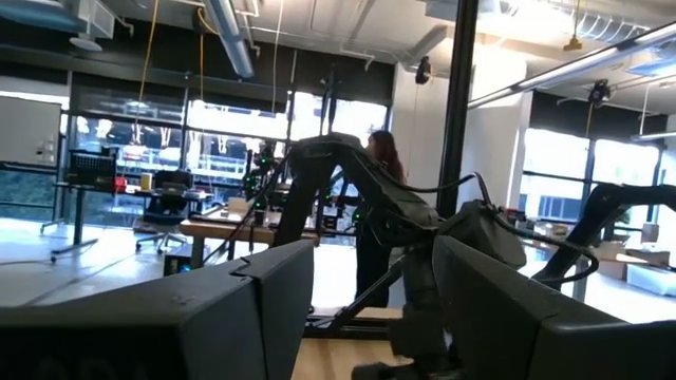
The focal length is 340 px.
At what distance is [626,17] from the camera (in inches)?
118.36

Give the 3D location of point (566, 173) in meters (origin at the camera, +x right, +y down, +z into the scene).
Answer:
(3.364, -0.292, 5.066)

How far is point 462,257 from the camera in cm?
8.6

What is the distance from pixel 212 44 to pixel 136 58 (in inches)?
37.54

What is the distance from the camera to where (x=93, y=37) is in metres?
4.062

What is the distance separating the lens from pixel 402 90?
16.023 ft

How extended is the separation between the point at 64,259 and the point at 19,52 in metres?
2.711

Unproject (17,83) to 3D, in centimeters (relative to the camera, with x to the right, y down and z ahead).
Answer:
(-388.3, -130.9, 405.7)

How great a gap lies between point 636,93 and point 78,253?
737.3 centimetres

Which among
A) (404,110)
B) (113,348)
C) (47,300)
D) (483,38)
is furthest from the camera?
(404,110)

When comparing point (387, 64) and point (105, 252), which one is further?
point (387, 64)

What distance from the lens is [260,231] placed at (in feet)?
6.171

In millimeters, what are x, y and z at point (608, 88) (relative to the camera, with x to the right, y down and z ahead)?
(3866, -1520, 4887)

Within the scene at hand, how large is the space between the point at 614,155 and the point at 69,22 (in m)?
7.417

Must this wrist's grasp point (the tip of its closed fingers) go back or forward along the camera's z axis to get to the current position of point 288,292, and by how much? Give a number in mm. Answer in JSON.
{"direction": "back", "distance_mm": 31}

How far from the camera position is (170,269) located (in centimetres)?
244.1

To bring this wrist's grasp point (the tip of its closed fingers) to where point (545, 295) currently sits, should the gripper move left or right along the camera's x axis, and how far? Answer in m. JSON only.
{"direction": "right", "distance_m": 0.030}

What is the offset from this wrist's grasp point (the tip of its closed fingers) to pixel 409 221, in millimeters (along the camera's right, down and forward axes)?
(67, 13, 281)

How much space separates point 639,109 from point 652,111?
0.188 m

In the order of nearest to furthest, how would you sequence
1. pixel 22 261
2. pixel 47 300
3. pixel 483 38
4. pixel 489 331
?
1. pixel 489 331
2. pixel 47 300
3. pixel 22 261
4. pixel 483 38

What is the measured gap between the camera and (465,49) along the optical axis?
29.09 inches

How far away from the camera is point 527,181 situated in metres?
5.009

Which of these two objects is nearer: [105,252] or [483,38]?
[105,252]

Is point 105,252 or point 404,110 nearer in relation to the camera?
point 105,252

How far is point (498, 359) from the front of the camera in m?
0.069

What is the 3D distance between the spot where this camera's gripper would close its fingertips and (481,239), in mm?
251

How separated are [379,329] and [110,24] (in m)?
5.024
